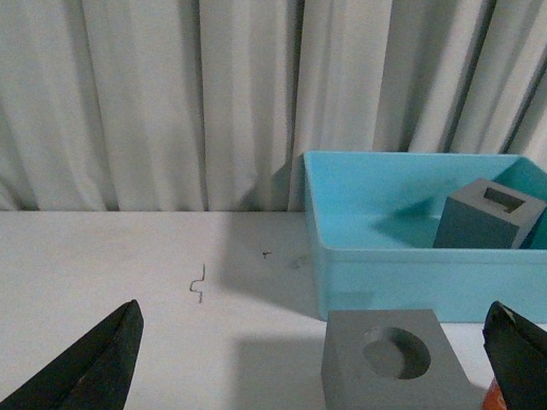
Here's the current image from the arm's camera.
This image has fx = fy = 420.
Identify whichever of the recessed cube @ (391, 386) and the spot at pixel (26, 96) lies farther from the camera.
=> the spot at pixel (26, 96)
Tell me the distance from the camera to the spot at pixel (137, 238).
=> approx. 577 mm
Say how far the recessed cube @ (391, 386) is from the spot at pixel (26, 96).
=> approx. 525 mm
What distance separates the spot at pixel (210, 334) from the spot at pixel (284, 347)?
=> approx. 78 mm
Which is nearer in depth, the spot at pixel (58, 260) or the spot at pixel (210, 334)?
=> the spot at pixel (210, 334)
